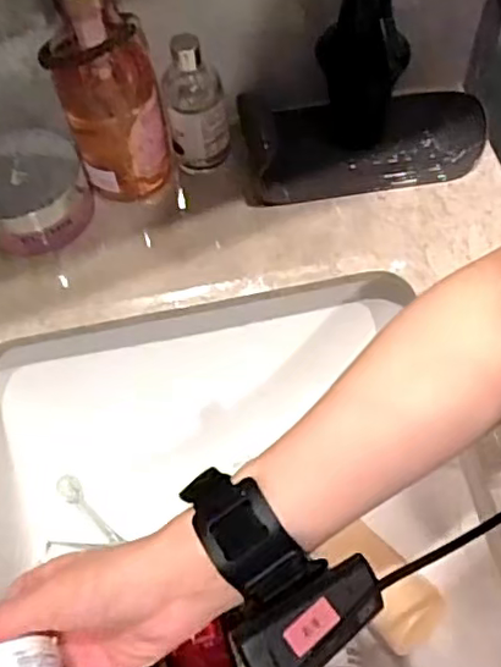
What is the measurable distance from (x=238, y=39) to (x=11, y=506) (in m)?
0.407

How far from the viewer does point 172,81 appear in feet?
1.708

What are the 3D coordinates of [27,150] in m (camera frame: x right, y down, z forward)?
(-0.185, -0.152, 0.592)

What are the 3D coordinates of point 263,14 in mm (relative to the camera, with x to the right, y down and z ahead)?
(9, -241, 519)

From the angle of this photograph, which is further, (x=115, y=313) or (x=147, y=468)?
(x=147, y=468)

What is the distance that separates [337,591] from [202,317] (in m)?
0.252

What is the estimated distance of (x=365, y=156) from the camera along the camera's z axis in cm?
57.1

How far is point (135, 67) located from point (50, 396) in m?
0.264

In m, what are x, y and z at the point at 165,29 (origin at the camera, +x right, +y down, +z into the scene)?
(-0.064, -0.229, 0.524)

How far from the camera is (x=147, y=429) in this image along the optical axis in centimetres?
61.1

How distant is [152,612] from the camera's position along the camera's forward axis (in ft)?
1.132

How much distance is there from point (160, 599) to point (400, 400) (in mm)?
143

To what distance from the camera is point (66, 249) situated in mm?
540

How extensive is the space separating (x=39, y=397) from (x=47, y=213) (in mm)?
155

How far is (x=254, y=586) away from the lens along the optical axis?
340mm

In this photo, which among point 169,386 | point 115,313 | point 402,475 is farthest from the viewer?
point 169,386

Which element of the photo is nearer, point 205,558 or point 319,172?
point 205,558

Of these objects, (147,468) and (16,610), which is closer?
(16,610)

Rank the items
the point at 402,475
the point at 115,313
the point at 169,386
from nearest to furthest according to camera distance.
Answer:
the point at 402,475 < the point at 115,313 < the point at 169,386

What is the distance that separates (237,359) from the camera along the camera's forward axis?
23.45 inches

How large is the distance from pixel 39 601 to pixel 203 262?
0.258 meters

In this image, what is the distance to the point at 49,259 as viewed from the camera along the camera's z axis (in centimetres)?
53.7

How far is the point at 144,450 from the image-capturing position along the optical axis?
0.616 meters
